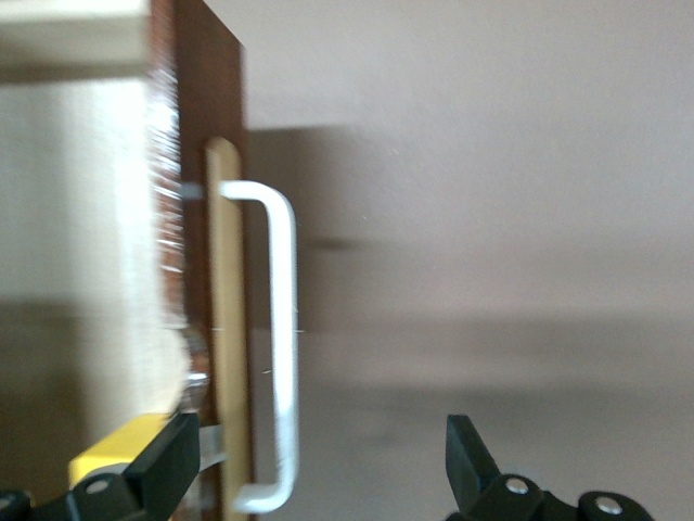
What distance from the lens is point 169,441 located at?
130mm

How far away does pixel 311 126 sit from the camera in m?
0.333

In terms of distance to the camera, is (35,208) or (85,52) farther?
(35,208)

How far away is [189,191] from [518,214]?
9.47 inches

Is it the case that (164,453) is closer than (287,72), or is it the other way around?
(164,453)

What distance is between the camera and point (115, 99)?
0.863 ft

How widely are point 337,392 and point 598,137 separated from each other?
281mm

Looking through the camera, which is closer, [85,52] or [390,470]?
[85,52]

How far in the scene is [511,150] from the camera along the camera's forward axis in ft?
1.020

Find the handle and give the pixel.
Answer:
(275, 346)

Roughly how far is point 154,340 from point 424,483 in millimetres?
246

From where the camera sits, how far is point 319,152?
0.335 meters

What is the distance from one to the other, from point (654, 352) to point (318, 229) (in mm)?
271

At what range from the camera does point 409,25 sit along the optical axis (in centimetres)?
31.2

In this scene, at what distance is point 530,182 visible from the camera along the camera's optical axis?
31.1cm

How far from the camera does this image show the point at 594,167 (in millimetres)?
303

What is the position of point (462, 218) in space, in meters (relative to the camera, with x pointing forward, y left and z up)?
(0.323, -0.086, 0.036)

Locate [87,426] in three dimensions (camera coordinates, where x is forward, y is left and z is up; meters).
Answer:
(0.299, 0.189, -0.115)
